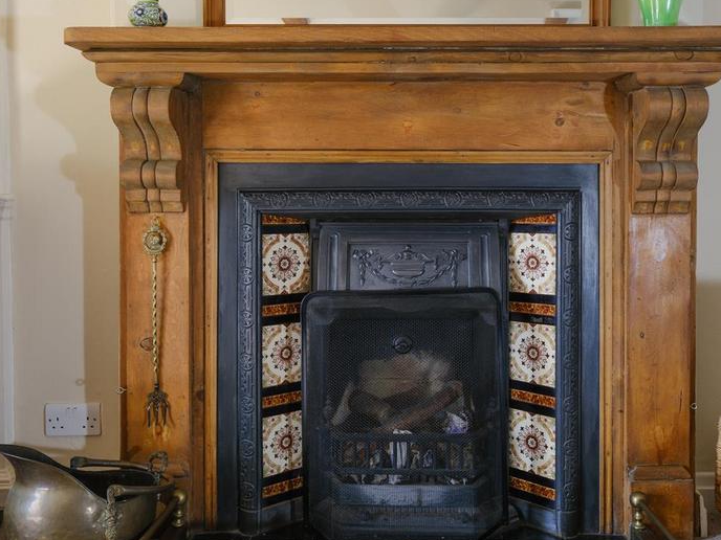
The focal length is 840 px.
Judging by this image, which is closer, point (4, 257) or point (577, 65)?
point (577, 65)

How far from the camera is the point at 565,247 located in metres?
2.15

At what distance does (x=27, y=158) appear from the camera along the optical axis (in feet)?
8.23

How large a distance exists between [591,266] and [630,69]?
0.51m

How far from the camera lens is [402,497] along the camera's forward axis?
211 centimetres

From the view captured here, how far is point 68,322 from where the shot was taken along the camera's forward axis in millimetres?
2518

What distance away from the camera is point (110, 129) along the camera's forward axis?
251 centimetres

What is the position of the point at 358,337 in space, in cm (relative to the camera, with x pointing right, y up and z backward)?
(0, -17, -215)

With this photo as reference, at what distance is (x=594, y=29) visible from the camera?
1891mm

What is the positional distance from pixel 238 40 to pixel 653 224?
111 centimetres

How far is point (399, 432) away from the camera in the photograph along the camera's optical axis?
2.11 m

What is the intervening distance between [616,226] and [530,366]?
0.43m

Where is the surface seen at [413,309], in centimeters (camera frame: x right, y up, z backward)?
(13, -10, -212)

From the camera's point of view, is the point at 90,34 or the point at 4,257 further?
the point at 4,257

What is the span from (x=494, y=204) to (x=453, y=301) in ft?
0.92

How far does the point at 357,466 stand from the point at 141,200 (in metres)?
0.87

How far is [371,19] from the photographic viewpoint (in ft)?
7.18

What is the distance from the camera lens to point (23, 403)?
252cm

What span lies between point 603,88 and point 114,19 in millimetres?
1260

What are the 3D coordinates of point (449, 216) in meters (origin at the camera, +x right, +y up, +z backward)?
(0.23, 0.14, -2.19)
